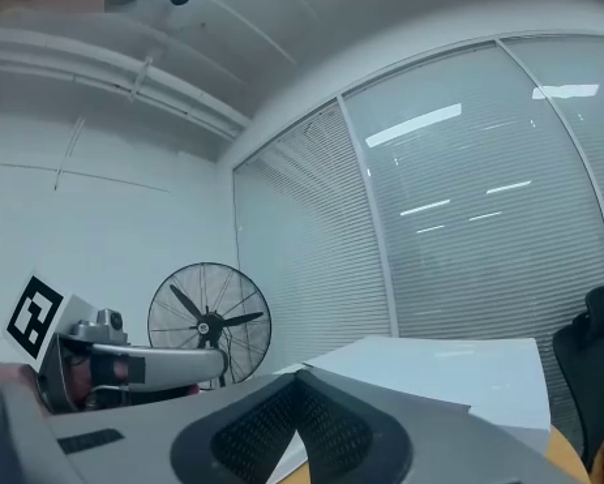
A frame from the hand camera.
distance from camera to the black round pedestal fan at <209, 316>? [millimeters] Depth: 1035 mm.
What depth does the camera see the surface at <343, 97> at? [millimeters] It's about 1166 mm away.
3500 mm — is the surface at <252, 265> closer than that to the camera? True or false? true
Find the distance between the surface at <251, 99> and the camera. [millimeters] 1789 mm or so.
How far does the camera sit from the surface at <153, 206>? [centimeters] Estimated at 134.4 cm.
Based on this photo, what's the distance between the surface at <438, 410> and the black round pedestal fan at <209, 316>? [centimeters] Just about 115.3 cm.
